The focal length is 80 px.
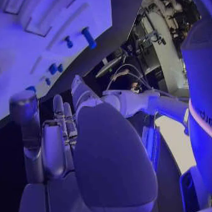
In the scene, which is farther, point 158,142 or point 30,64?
point 158,142

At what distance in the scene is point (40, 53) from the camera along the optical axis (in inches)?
5.00

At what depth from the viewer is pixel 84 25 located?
16.0cm

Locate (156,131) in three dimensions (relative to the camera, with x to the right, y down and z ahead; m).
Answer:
(0.375, 0.135, 0.559)

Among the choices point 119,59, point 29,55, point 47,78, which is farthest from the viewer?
point 119,59

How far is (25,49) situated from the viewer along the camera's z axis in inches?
3.43

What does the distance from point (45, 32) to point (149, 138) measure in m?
0.676

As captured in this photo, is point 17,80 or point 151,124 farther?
point 151,124

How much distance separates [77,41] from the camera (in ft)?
0.663

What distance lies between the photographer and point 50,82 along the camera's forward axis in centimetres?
22.7

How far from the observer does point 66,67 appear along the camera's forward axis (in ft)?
1.007

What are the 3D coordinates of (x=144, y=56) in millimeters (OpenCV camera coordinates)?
(654, -667, 1287)

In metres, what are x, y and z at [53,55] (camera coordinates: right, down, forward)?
(-0.121, -0.105, 0.168)

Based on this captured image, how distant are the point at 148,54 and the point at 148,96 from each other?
116.6cm

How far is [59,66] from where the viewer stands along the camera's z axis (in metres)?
0.229

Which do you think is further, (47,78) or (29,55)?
(47,78)

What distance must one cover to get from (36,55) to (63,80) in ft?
1.046

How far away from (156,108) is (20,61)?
1.835 ft

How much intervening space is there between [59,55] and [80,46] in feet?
0.248

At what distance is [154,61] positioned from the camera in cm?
129.2

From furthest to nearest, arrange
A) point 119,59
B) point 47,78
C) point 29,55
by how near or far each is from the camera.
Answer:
point 119,59 > point 47,78 > point 29,55

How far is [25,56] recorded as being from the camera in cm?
9.8

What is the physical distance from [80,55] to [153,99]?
411 millimetres
